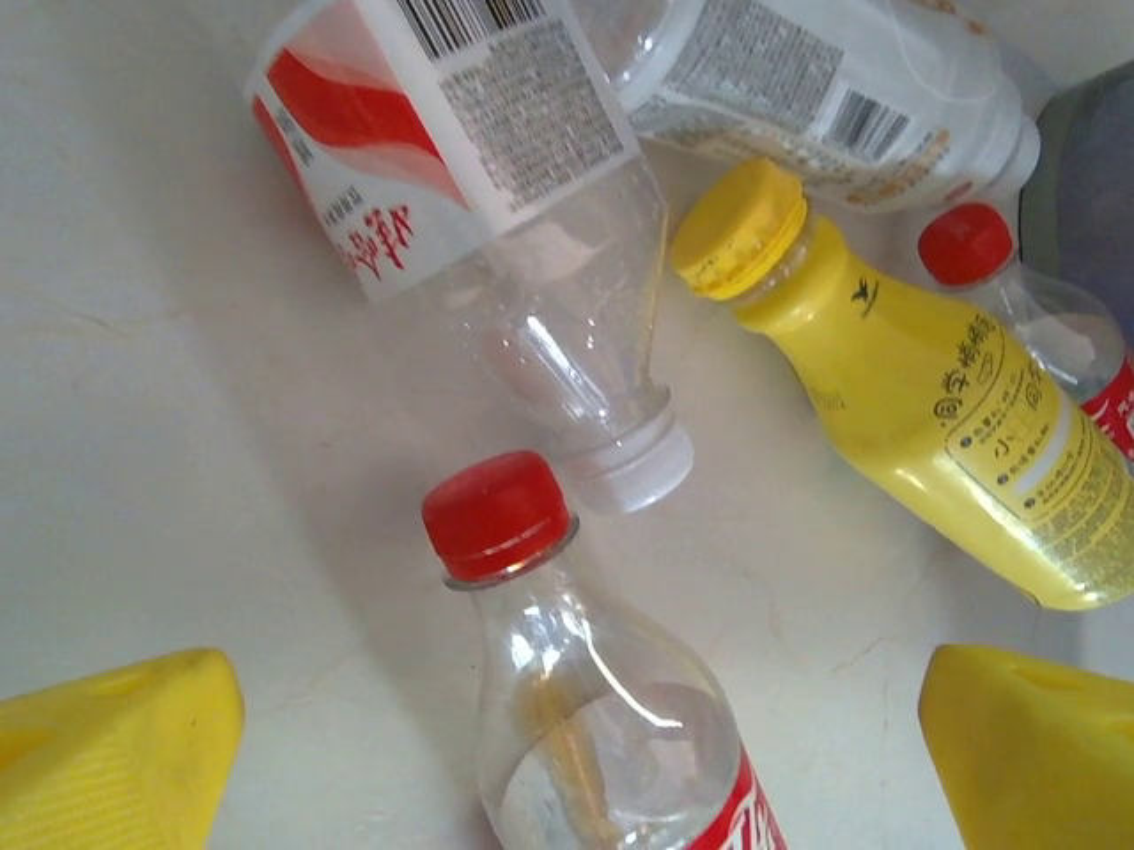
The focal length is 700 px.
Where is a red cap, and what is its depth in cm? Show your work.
Location: (498, 514)
Edge pixels: (435, 546), (557, 485)
Size in the image = sqrt((557 - 435)^2 + (546 - 485)^2) = 136 px
Physical size ≈ 2.8 cm
Distance from the camera = focal length * physical size / size in the image = 700 * 2.8 / 136 = 14.4 cm
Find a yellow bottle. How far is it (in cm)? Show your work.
Location: (931, 399)
Edge pixels: (859, 468), (979, 312)
Size in the image = sqrt((979 - 859)^2 + (468 - 312)^2) = 197 px
Physical size ≈ 6.1 cm
Distance from the camera = focal length * physical size / size in the image = 700 * 6.1 / 197 = 21.7 cm
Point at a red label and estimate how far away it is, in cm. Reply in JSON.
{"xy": [746, 824], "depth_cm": 15.2}
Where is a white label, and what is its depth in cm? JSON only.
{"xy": [431, 123], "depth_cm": 12.0}
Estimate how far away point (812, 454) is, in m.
0.262
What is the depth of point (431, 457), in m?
0.179
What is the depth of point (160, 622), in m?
0.144
